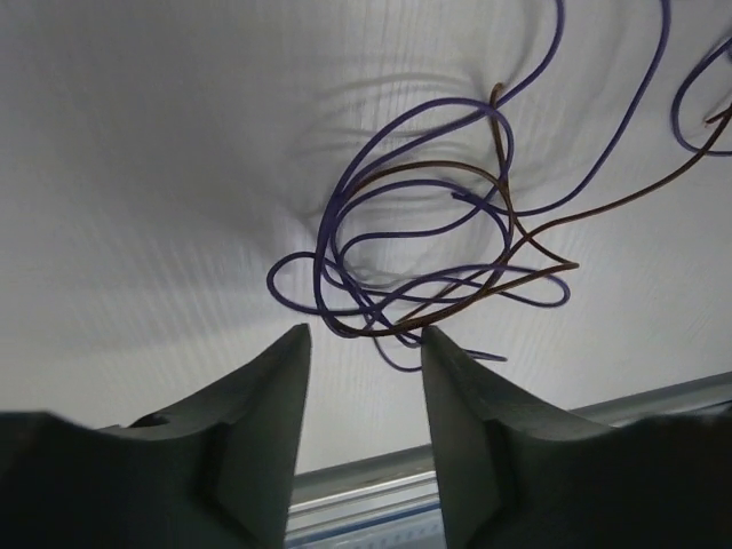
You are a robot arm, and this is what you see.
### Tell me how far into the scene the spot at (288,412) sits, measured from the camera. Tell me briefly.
102 mm.

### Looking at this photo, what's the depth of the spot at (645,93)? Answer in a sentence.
It's 141 mm away.

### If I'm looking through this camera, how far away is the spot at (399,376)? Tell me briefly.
About 214 mm from the camera.

